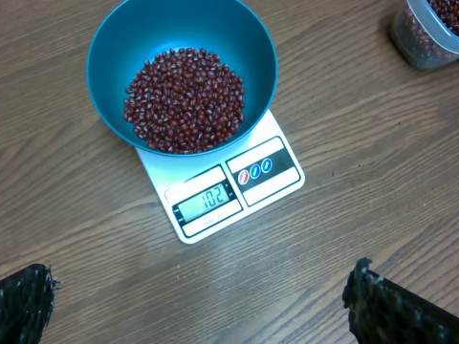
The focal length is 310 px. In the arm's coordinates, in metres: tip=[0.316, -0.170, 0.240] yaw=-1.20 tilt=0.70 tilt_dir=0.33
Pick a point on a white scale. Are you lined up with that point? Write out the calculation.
White scale: at (214, 186)
Going straight down, the gripper lands at: (196, 259)
Gap right in the picture: about 0.019 m
Gap up in the picture: about 0.076 m
Picture right, in the arm's axes = (cos(yaw), sin(yaw)) = (cos(-1.20), sin(-1.20)) = (0.362, -0.932)
Picture up, in the arm's axes = (-sin(yaw), cos(yaw)) = (0.932, 0.362)
Move = gap right * picture right + gap up * picture up = 0.019 * (0.362, -0.932) + 0.076 * (0.932, 0.362) = (0.078, 0.010) m
Target = tip + move = (0.316, -0.170) + (0.078, 0.010) = (0.394, -0.160) m
Length of the move = sqrt(0.078^2 + 0.010^2) = 0.079 m
Lined up (within 0.02 m)? 0.079 >= 0.02, so no
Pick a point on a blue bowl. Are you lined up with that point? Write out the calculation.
Blue bowl: at (148, 27)
Going straight down, the gripper lands at: (196, 259)
Gap right in the picture: about -0.052 m
Gap up in the picture: about 0.233 m
Picture right, in the arm's axes = (cos(yaw), sin(yaw)) = (cos(-1.20), sin(-1.20)) = (0.362, -0.932)
Picture up, in the arm's axes = (-sin(yaw), cos(yaw)) = (0.932, 0.362)
Move = gap right * picture right + gap up * picture up = -0.052 * (0.362, -0.932) + 0.233 * (0.932, 0.362) = (0.198, 0.133) m
Target = tip + move = (0.316, -0.170) + (0.198, 0.133) = (0.514, -0.037) m
Length of the move = sqrt(0.198^2 + 0.133^2) = 0.239 m
Lined up (within 0.02 m)? 0.239 >= 0.02, so no
